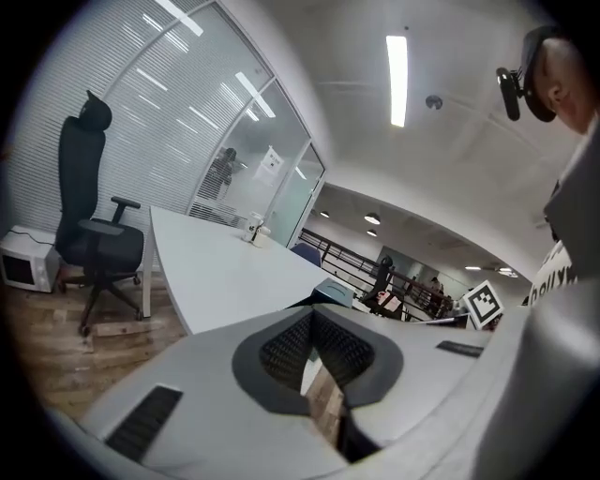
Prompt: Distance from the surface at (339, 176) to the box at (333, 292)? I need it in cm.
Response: 284.8 cm

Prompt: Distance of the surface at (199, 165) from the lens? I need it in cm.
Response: 101.5 cm

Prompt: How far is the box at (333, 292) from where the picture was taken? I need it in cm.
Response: 52.1 cm

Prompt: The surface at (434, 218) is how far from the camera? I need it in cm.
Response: 198.7 cm

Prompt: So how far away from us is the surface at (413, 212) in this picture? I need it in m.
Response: 2.173 m

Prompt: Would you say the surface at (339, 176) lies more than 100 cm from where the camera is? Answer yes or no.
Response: yes

